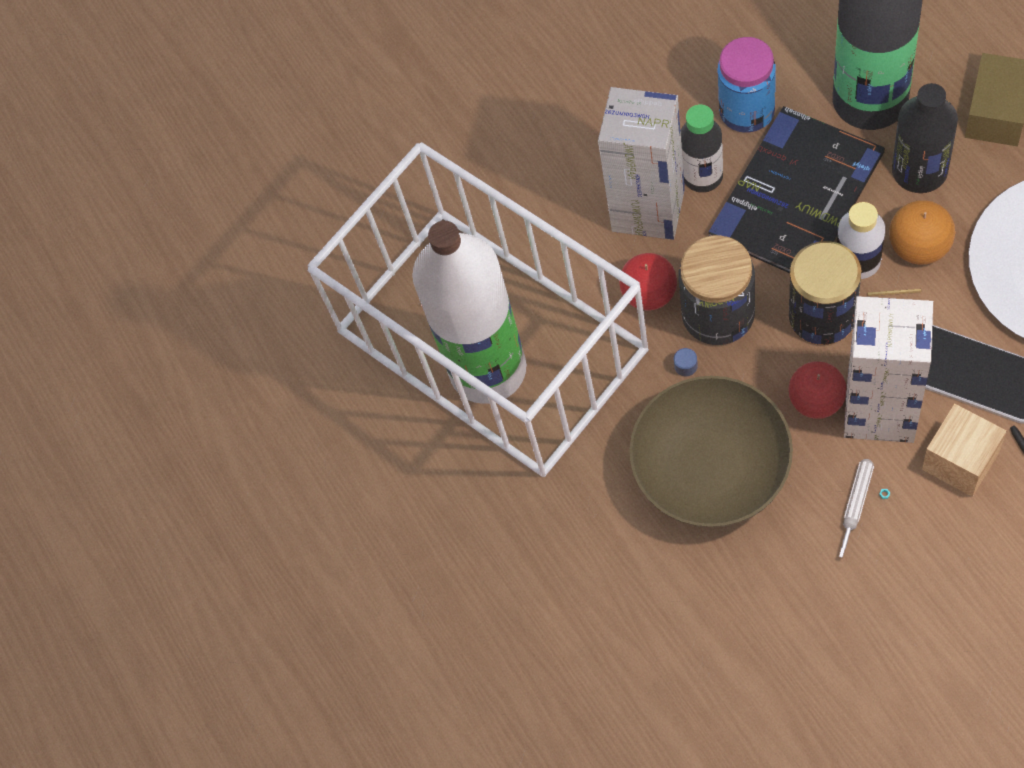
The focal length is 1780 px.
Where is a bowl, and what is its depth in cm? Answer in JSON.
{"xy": [711, 451], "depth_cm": 192.5}
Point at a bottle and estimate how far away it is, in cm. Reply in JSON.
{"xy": [924, 140], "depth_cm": 192.8}
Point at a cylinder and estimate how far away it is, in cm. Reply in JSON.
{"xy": [685, 362], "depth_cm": 195.2}
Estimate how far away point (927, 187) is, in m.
2.014
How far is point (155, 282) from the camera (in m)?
2.104
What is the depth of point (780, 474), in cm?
187.9
